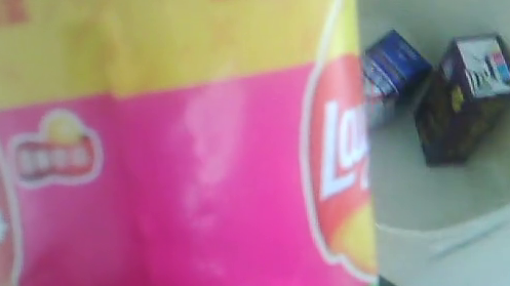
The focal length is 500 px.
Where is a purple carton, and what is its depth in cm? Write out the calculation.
Position in the image: (472, 86)
Edges: (423, 147), (503, 44)
Apparent size = sqrt((503 - 423)^2 + (147 - 44)^2) = 130 px
Actual size: about 9.1 cm
Distance = focal length * actual size / apparent size = 500 * 9.1 / 130 = 35.0 cm
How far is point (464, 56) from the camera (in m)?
0.343
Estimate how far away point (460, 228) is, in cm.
39.4
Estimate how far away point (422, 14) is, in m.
0.391
